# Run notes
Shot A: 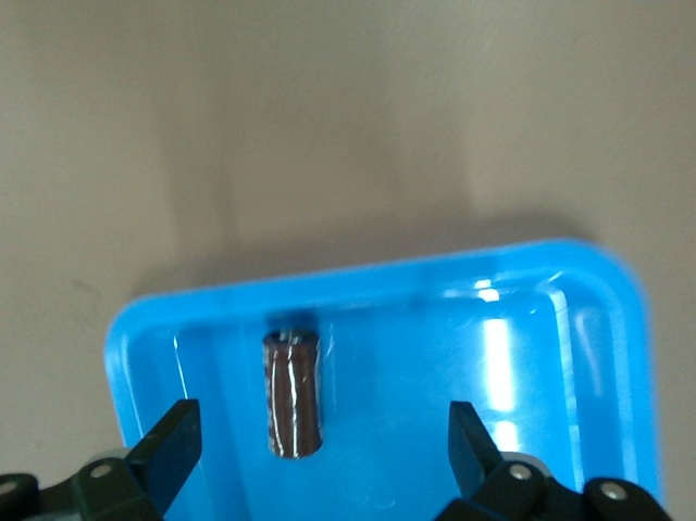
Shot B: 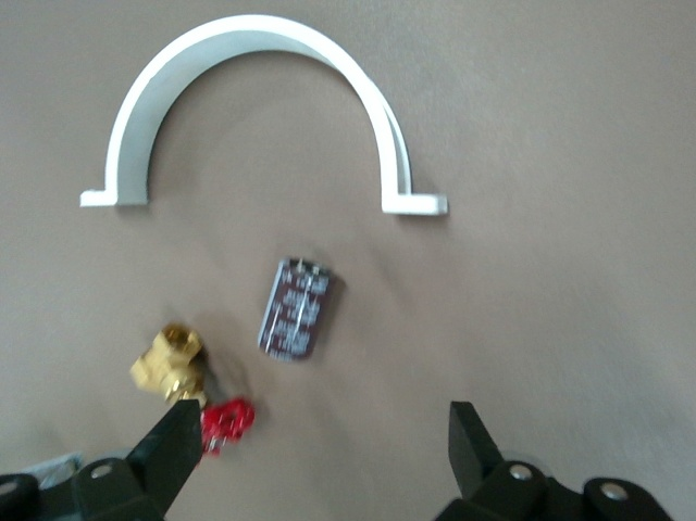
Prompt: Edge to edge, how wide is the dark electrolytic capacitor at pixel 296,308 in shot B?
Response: 2.7 centimetres

